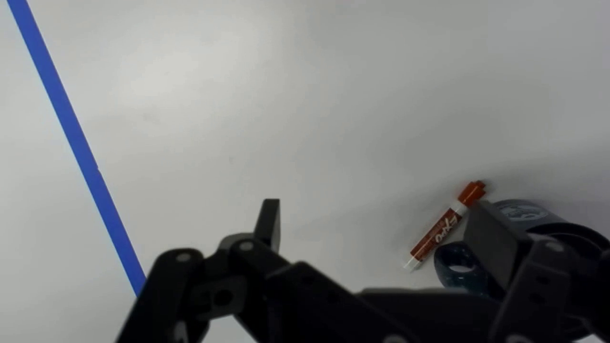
depth reading for the marker seen at (435, 234): 14.6 in
true distance the surface at (423, 105) to the marker seen at (435, 234): 5.3 in
distance the surface at (162, 315) to the surface at (58, 312): 20.4 in
the surface at (355, 240) camera depth: 15.5 in
depth at the surface at (49, 173): 17.1 in
the surface at (494, 101) z distance from camera: 13.6 in
